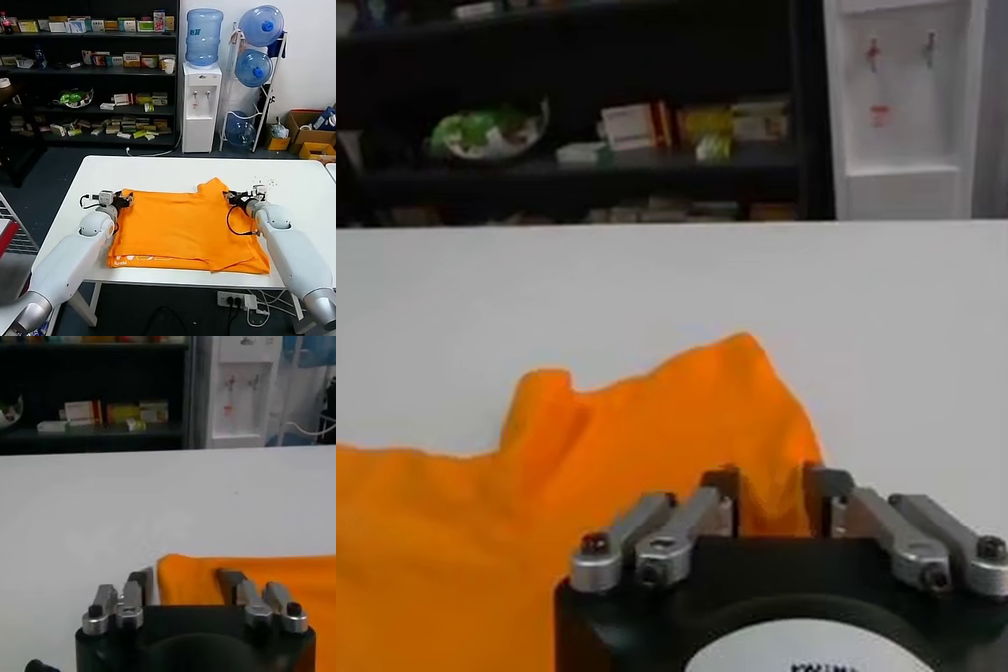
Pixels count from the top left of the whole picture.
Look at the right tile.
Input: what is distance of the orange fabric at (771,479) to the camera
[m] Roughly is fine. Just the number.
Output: 0.25
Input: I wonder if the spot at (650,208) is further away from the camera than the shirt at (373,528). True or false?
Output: True.
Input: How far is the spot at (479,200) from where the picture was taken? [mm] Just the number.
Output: 2172
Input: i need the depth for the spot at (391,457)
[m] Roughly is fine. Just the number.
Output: 0.29
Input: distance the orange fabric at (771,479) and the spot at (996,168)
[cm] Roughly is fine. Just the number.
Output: 161
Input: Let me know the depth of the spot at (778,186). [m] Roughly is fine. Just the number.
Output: 1.73
